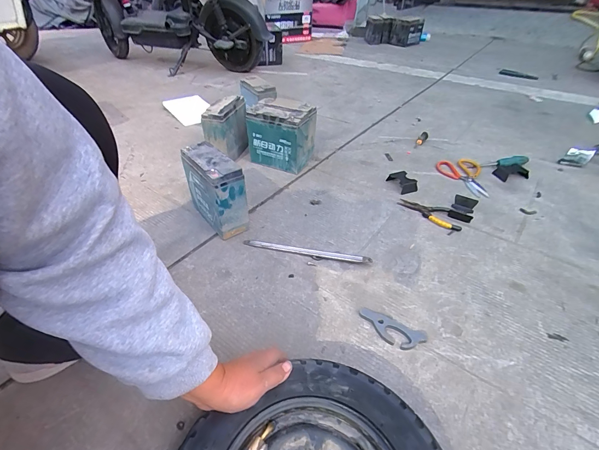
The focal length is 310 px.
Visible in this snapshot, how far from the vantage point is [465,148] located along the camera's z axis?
114.3 centimetres

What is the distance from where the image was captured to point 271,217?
0.807 m

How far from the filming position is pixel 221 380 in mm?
353

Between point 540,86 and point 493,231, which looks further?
point 540,86

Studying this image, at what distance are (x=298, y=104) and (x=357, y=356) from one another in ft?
2.416

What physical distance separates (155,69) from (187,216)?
145.6 cm

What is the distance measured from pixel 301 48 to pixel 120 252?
2356mm

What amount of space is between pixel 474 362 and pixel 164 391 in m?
0.483

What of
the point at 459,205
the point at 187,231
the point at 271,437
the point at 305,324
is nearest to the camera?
the point at 271,437

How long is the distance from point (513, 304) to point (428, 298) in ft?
0.533

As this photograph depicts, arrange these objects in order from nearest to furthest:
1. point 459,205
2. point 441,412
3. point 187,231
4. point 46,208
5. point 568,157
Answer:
point 46,208
point 441,412
point 187,231
point 459,205
point 568,157

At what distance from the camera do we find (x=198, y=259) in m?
0.686

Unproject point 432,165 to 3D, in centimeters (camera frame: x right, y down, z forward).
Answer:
(43.0, -19.1, 103.3)

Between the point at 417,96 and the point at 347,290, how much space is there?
4.124 ft

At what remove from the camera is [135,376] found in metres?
0.288

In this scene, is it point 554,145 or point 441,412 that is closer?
point 441,412

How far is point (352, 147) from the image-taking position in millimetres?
1116

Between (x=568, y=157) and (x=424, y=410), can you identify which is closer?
(x=424, y=410)

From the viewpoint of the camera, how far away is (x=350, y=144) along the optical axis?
113.1cm

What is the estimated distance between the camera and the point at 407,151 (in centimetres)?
111.1

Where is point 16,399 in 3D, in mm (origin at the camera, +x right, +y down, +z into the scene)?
(-437, 269, 451)

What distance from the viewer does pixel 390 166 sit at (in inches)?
40.30

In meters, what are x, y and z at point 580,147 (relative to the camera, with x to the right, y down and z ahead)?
(0.957, -0.262, 1.111)
